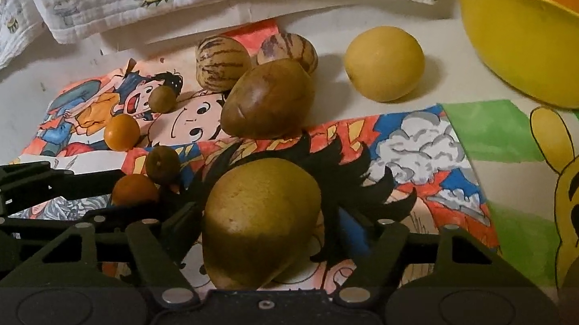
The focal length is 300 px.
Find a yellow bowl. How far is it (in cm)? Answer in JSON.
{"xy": [506, 22], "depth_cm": 14.2}
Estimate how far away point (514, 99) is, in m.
0.179
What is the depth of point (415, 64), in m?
0.190
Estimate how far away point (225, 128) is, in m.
0.223
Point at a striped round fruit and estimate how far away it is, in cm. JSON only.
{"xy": [221, 57], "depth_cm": 25.2}
